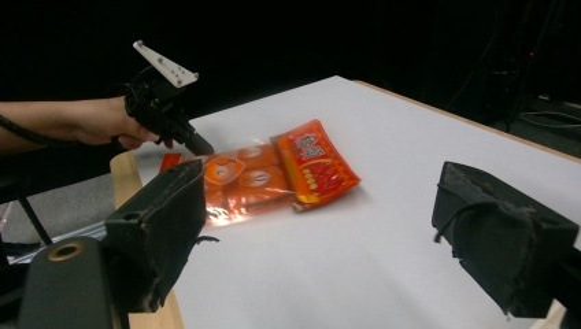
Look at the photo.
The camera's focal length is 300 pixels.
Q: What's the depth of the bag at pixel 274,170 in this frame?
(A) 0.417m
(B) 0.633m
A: A
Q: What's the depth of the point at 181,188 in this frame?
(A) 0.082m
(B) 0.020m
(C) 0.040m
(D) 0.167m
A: A
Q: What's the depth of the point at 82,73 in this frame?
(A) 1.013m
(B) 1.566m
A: A
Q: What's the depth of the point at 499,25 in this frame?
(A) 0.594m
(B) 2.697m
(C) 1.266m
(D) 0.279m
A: C
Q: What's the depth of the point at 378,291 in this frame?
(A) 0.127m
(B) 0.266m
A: B
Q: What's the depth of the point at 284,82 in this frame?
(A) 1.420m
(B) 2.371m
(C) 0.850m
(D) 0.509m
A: A
